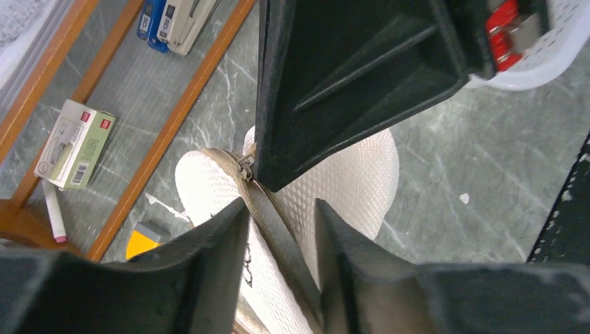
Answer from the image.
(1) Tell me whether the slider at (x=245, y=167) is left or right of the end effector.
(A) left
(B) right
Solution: A
